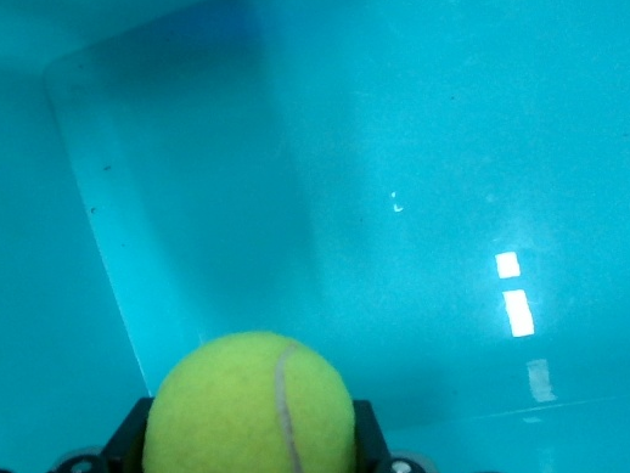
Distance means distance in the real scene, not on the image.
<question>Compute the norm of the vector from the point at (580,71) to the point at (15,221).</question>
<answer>around 24.4 cm</answer>
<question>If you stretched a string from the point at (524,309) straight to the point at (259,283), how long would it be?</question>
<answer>around 12.5 cm</answer>
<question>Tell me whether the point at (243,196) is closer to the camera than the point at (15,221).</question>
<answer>nope</answer>
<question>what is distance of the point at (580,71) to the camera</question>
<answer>around 19.9 cm</answer>
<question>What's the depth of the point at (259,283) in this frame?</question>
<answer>around 23.5 cm</answer>
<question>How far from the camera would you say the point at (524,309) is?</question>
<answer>around 21.8 cm</answer>
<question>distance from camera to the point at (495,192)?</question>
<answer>around 21.2 cm</answer>
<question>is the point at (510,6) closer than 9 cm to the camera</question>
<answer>nope</answer>
